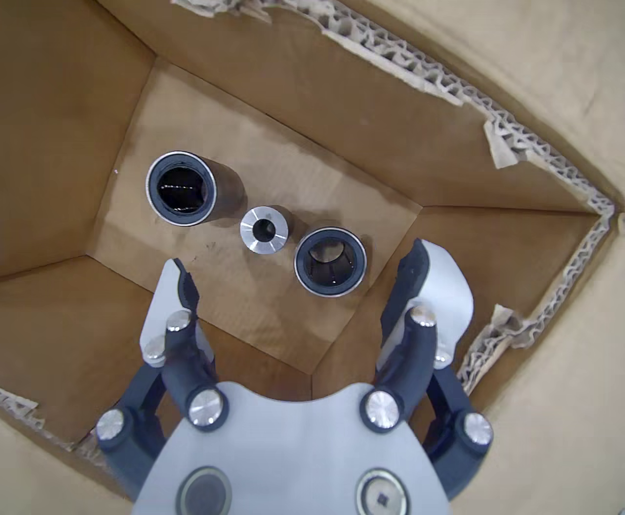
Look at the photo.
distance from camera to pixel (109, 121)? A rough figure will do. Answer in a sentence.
The depth is 19 centimeters.
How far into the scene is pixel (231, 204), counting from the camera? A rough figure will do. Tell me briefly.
19 centimeters.
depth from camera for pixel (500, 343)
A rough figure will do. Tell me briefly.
Maybe 9 centimeters.
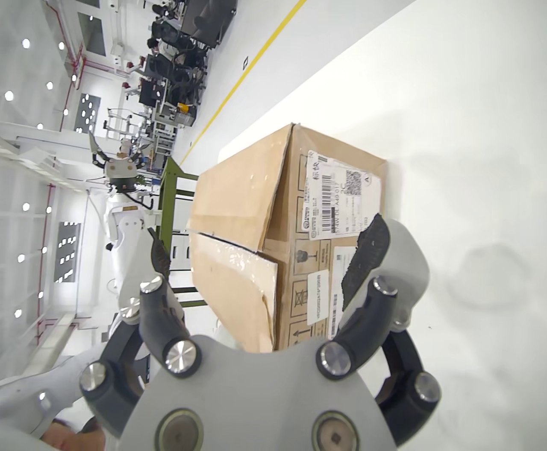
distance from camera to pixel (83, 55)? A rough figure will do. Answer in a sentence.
The depth is 509 centimeters.
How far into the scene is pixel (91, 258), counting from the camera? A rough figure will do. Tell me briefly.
546 centimeters.
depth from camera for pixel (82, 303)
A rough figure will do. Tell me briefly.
Maybe 523 centimeters.
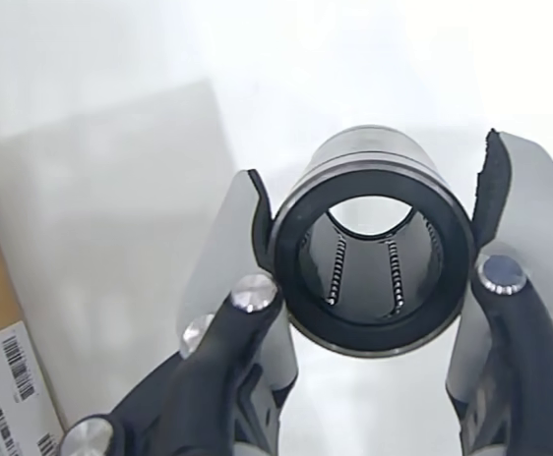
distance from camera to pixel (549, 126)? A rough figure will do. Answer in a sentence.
The depth is 21 centimeters.
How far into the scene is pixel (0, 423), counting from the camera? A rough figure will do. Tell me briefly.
26 centimeters.
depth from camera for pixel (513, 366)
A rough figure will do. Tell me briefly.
Maybe 7 centimeters.
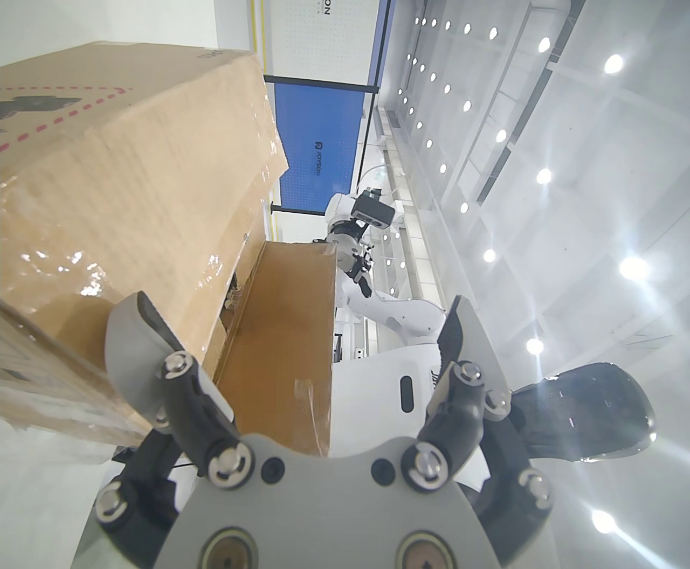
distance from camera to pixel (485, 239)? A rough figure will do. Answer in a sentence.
The depth is 478 centimeters.
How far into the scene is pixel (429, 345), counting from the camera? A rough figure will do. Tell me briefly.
56 centimeters.
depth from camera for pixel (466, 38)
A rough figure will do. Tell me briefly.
Maybe 476 centimeters.
